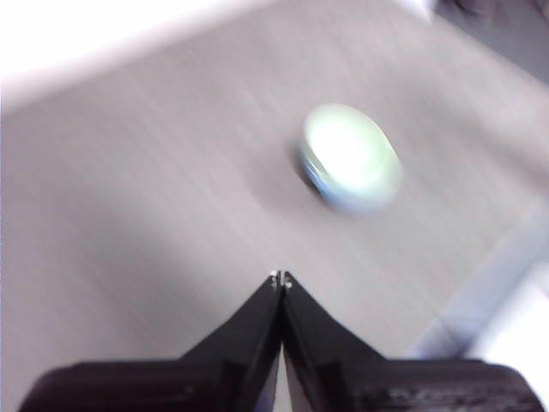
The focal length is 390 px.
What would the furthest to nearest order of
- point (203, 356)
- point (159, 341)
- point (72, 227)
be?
point (72, 227) > point (159, 341) > point (203, 356)

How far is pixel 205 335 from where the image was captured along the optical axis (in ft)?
1.71

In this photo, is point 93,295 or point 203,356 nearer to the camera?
point 203,356

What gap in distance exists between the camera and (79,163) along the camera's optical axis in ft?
2.21

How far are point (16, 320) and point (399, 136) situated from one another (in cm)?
70.4

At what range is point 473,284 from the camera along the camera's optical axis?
0.60 meters

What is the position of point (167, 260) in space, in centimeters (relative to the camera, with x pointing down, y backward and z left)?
(8.0, -58.0, 16.8)

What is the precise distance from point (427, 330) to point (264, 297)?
1.676 feet

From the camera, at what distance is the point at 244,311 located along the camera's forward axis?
10.2 cm

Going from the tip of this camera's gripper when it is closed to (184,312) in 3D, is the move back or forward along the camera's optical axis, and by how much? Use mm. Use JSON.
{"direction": "forward", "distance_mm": 403}

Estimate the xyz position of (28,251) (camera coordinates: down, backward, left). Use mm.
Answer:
(65, -571, 368)

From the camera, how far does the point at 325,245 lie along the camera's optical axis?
2.027ft

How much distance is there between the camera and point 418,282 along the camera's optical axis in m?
0.59

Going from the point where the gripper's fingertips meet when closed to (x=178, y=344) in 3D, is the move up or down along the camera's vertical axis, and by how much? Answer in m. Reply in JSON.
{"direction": "down", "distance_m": 0.153}

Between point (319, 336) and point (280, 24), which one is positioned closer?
point (319, 336)

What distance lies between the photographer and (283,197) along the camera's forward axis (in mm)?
666

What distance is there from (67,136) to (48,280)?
0.934 ft

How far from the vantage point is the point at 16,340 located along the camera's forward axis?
1.634 feet

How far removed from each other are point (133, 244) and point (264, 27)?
2.061 feet

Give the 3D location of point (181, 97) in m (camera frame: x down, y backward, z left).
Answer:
(-0.220, -0.788, 0.201)

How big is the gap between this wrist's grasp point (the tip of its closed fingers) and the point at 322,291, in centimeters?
45.5

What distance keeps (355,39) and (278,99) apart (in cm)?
29.2

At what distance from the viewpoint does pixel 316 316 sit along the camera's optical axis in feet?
0.32

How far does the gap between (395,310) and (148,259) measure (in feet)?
1.21

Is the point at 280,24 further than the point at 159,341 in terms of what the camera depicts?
Yes

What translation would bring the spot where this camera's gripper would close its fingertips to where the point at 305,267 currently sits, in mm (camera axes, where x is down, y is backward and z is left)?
(66, -460, -38)

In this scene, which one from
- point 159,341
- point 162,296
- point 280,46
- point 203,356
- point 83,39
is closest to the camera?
point 203,356
